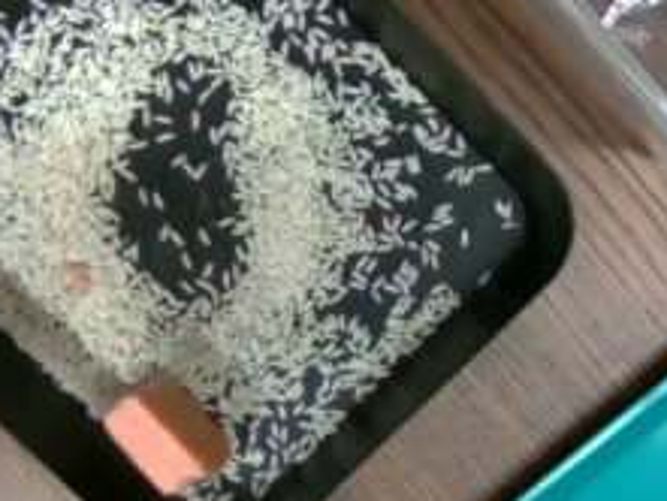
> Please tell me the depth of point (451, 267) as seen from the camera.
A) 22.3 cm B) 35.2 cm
B
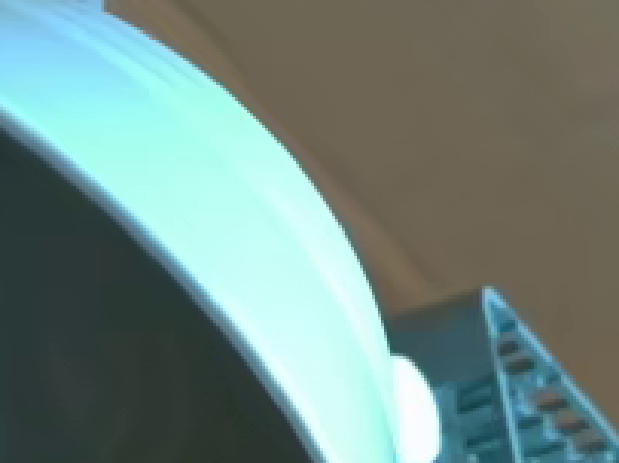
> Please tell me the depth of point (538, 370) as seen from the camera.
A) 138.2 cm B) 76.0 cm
B
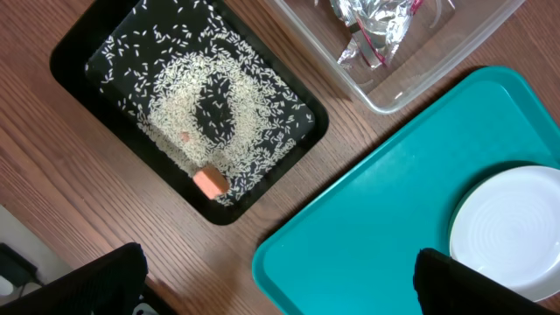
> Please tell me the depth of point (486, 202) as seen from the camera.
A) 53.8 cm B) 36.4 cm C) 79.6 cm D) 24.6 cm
B
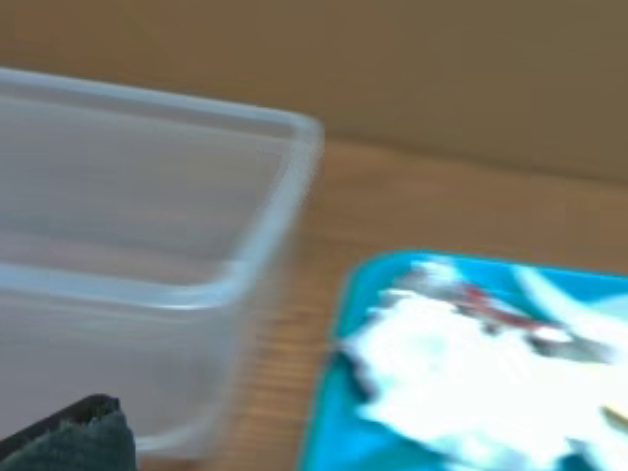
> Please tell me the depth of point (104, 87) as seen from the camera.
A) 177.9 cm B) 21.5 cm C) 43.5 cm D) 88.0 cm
C
